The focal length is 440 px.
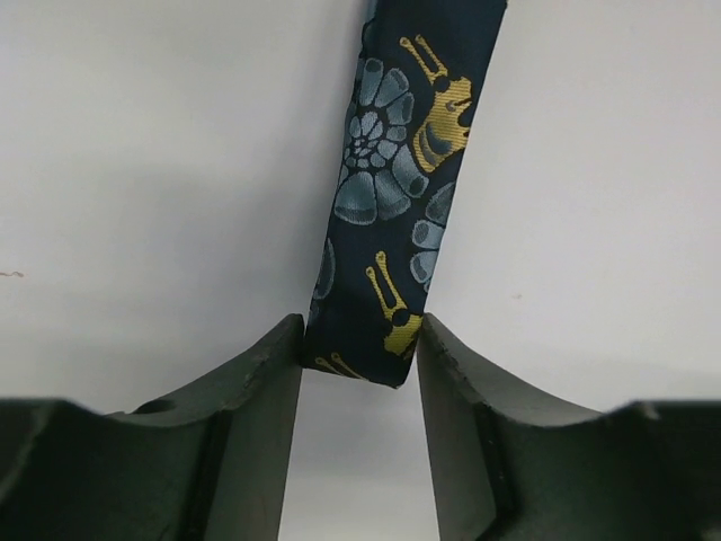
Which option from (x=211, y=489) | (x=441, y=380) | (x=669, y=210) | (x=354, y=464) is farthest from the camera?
(x=354, y=464)

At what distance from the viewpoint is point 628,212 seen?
6.23 inches

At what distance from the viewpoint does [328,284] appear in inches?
5.26

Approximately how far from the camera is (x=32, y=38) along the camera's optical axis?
13.6cm

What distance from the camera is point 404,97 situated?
0.122 meters

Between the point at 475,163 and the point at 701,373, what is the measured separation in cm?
13.2

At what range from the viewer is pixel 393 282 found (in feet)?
0.430

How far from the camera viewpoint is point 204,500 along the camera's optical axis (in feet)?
0.209

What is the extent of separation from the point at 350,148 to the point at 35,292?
0.126 metres

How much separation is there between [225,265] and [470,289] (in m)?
0.090

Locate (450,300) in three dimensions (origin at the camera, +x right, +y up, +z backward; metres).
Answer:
(0.035, -0.012, -0.167)

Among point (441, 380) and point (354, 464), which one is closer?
point (441, 380)

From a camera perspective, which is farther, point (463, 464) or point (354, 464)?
point (354, 464)

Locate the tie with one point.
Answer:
(395, 202)

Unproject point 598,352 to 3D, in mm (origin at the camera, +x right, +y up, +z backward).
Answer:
(97, -34, -176)

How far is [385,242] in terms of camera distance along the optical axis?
0.129 m

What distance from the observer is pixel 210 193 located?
0.150 metres

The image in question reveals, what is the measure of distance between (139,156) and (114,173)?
0.034ft
